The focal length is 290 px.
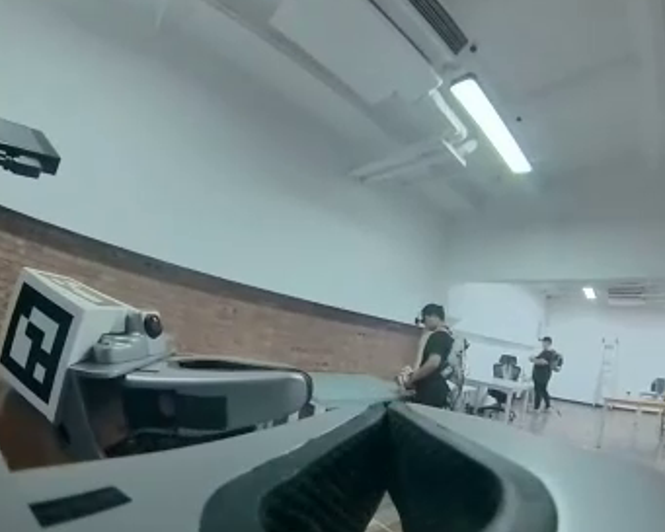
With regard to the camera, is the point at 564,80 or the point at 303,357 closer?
the point at 564,80

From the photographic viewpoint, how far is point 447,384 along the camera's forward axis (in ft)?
7.661

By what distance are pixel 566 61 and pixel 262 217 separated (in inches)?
110.89

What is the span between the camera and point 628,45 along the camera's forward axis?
44.51 inches

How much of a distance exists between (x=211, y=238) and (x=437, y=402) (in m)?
2.328

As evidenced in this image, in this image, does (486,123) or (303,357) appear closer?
(486,123)

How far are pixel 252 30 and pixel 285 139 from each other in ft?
3.251

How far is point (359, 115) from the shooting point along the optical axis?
104.04 inches

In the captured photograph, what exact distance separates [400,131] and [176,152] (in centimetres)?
203.9

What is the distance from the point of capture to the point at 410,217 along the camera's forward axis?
356.2cm

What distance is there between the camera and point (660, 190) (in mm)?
1828

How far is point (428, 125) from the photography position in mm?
2587

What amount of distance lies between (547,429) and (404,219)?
13.797ft

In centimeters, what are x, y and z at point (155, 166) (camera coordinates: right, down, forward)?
(-134.5, -72.6, 204.9)

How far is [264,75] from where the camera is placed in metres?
2.384

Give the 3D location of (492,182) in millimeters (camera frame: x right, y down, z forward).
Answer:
(1997, -1086, 3275)

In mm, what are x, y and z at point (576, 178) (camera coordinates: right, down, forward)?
(2819, -1063, 2629)

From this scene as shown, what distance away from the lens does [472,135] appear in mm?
2550

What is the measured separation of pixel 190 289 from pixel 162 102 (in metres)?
1.458

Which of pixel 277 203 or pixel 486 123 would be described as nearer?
pixel 486 123

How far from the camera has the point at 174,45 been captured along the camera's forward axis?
1.992 m
